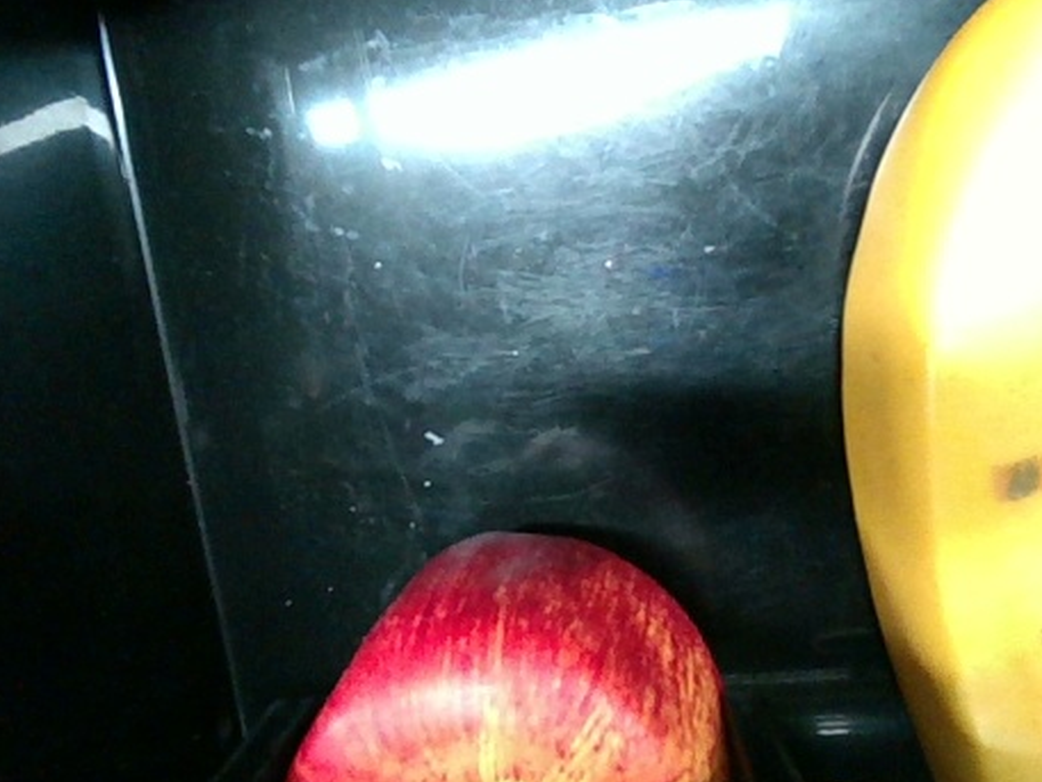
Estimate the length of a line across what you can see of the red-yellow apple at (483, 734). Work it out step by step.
Actual size: about 6.0 cm
Endpoints: (308, 734), (721, 734)
Apparent size = 721 - 308 = 413 px
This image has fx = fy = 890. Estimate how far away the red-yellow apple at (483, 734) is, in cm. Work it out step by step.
Distance from the camera = focal length * actual size / apparent size = 890 * 6.0 / 413 = 12.9 cm
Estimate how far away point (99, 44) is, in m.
0.169
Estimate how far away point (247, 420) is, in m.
0.181
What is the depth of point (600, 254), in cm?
16.7
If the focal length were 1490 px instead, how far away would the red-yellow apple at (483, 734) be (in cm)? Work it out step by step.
Distance from the camera = focal length * actual size / apparent size = 1490 * 6.0 / 413 = 21.6 cm
